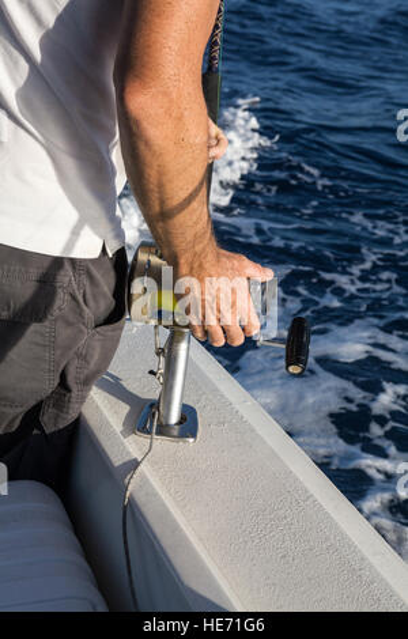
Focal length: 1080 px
(1) Estimate the distance between the camera and the black rod handle at (298, 347).
(1) 1.2 m
(2) 2.4 m
Solution: 1
(2) Give me the depth of the chrome rod holder at (172, 394).
(1) 1.3 m
(2) 2.6 m
(3) 0.3 m
(4) 0.6 m
Solution: 1
(3) Depth of the fishing reel at (178, 341) from the viewer?
(1) 1.2 m
(2) 1.8 m
Solution: 1
